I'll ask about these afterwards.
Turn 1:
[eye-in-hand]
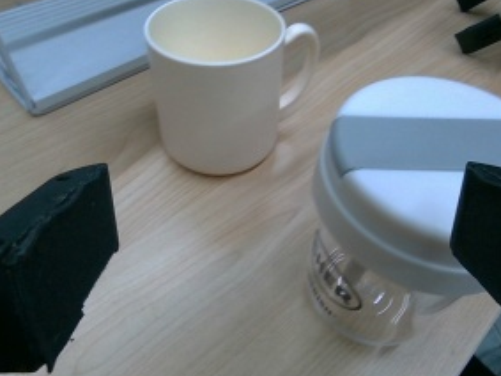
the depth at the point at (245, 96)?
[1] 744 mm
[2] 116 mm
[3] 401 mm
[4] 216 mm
4
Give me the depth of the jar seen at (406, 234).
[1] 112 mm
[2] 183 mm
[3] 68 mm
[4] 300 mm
1
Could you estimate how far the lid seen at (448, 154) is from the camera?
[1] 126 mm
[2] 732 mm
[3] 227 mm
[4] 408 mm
1
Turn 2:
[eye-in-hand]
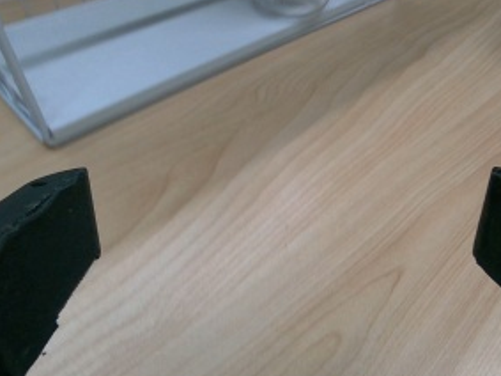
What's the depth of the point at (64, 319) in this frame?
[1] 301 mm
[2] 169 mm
2
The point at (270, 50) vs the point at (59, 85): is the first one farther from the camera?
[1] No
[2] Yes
2
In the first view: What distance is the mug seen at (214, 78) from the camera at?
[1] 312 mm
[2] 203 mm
2
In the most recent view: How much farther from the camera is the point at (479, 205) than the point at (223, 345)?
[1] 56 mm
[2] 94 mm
1
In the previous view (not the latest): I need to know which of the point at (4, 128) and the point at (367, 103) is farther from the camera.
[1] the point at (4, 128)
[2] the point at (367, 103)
1
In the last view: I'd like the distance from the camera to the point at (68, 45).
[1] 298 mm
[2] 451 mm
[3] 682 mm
1
